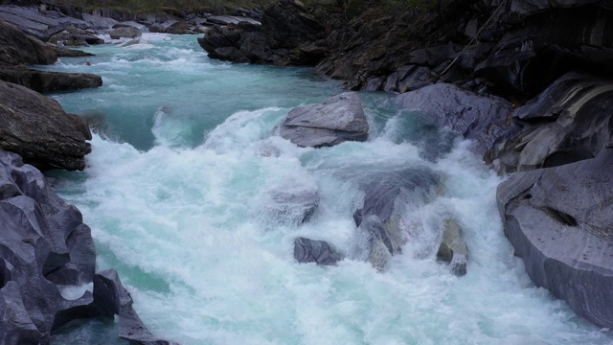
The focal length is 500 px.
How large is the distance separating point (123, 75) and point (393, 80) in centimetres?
1157

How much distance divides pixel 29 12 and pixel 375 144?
37.1 metres

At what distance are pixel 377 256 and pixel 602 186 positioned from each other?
152 inches

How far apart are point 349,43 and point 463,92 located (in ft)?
33.6

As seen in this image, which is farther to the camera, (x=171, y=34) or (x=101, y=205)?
(x=171, y=34)

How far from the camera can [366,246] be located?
9070 mm

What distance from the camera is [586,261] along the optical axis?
24.1ft

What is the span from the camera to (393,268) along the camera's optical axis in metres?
8.75

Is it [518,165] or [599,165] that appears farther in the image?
[518,165]

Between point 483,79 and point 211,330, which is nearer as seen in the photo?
point 211,330

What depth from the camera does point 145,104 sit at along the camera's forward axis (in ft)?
52.3

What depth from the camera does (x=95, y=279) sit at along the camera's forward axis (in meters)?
7.01

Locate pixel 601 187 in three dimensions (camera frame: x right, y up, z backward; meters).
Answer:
(4.82, -0.24, -8.22)

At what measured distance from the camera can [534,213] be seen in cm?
880

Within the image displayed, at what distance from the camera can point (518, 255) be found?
895 cm

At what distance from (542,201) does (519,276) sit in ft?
4.56

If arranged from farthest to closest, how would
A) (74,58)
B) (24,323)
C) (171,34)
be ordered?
(171,34) > (74,58) > (24,323)

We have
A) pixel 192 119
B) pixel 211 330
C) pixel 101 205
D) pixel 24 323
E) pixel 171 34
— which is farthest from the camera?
pixel 171 34

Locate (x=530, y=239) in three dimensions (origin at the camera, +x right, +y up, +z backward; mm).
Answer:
(3743, -1114, -8398)

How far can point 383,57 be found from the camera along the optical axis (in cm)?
2103

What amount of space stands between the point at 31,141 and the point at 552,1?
34.9 feet

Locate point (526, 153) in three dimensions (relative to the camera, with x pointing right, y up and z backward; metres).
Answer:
(4.76, 0.40, -10.87)

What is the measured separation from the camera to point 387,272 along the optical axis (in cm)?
864
